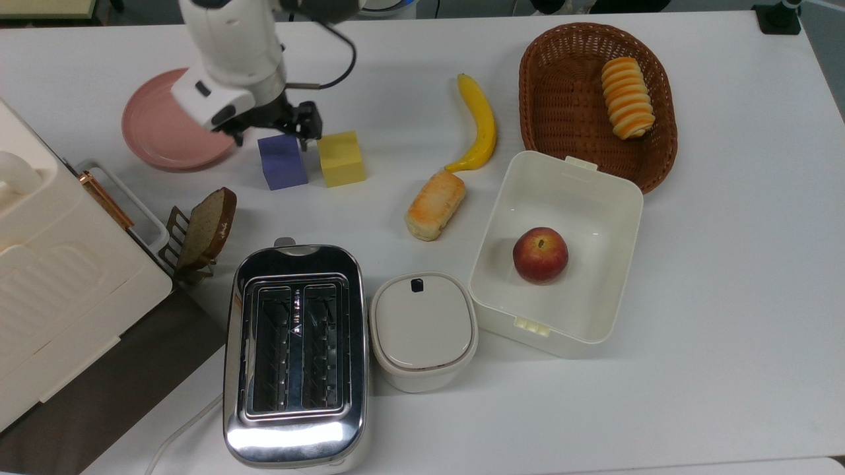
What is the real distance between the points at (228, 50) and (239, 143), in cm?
27.8
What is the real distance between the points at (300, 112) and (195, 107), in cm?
15.0
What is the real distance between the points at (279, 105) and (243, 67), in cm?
11.1
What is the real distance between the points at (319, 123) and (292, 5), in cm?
21.0
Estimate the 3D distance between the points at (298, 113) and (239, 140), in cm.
12.5
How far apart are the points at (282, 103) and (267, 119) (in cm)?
2.9
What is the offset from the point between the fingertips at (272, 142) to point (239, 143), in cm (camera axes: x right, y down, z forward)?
-4.3, 0.4, -1.6
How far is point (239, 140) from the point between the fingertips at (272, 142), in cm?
4.6
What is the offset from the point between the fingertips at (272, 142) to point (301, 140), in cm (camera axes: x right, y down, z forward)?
5.0, 0.2, -3.4
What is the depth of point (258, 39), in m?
0.592
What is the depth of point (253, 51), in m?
0.599
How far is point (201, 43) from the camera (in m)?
0.584
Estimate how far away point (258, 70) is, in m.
0.636
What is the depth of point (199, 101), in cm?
65.8
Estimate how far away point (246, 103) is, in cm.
67.1
